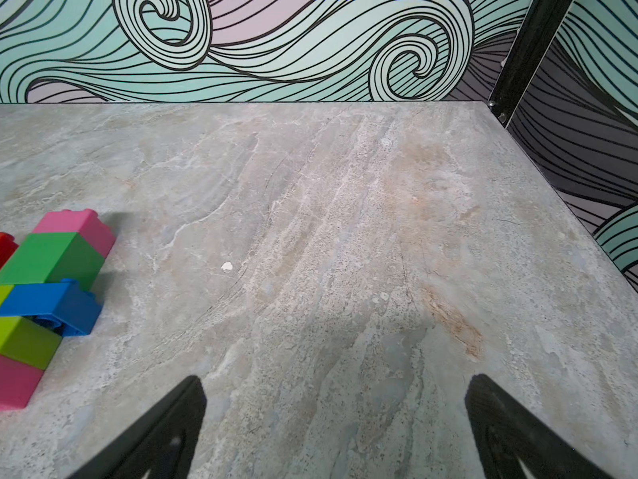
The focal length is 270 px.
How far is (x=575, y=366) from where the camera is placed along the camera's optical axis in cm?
17.4

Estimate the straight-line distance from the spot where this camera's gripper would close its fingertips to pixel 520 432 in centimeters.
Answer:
5.5

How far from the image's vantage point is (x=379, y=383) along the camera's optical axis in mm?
167

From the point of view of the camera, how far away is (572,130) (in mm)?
308

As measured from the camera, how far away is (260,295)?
202 millimetres

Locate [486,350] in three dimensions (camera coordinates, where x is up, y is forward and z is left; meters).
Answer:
(-0.070, 0.180, -0.114)

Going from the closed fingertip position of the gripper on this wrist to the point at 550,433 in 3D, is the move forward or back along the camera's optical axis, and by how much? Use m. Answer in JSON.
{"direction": "back", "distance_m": 0.030}

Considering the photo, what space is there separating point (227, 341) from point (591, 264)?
1.000ft

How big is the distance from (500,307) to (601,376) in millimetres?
67

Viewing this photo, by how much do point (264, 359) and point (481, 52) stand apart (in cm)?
46.6

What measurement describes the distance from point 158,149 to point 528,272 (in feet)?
1.28

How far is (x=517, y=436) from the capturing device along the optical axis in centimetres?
7.0

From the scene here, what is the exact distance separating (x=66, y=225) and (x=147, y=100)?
299 mm

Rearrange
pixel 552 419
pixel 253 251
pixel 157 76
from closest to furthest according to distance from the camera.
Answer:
pixel 552 419
pixel 253 251
pixel 157 76

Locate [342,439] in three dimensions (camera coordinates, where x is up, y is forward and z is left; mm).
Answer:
(-103, 150, -13)

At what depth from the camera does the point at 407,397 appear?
16.3 centimetres

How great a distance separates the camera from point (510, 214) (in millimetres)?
261

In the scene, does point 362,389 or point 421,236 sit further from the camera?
point 421,236

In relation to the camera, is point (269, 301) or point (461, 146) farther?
point (461, 146)

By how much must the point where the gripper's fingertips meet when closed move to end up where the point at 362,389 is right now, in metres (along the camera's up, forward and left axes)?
(-0.036, 0.069, -0.023)

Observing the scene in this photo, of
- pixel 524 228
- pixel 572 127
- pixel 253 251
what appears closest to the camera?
pixel 253 251

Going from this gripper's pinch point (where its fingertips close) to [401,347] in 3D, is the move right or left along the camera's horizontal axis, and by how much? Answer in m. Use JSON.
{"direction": "right", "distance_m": 0.052}

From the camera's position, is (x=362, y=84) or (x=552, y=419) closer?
(x=552, y=419)

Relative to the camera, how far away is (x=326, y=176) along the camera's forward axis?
0.29 meters

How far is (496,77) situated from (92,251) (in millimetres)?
536

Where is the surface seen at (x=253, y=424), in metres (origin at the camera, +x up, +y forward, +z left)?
(-0.097, 0.154, 0.036)

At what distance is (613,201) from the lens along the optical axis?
10.49 inches
